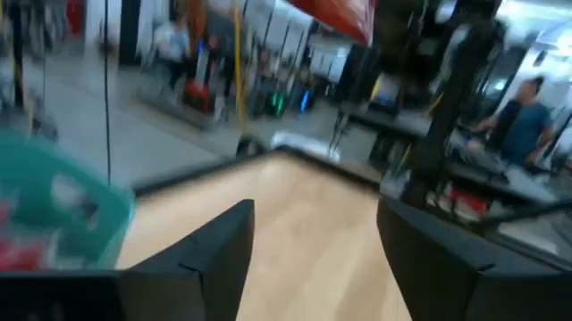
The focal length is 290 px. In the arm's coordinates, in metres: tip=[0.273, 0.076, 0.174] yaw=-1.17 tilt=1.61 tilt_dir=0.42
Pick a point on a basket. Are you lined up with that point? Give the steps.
Basket: at (37, 168)
Going straight down, the gripper lands: below the picture
Gap right in the picture ≈ -0.206 m
Gap up in the picture ≈ 0.126 m
Picture right, in the arm's axes = (cos(yaw), sin(yaw)) = (cos(-1.17), sin(-1.17)) = (0.390, -0.921)
Picture up, in the arm's axes = (-sin(yaw), cos(yaw)) = (0.921, 0.390)
Move = gap right × picture right + gap up × picture up = -0.206 × (0.390, -0.921) + 0.126 × (0.921, 0.390) = (0.036, 0.239) m
Target = tip + move = (0.273, 0.076) + (0.036, 0.239) = (0.309, 0.315) m
Length of the move = √(0.036² + 0.239²) = 0.242 m
Lined up (within 0.02 m)? 0.242 ≥ 0.02, so no
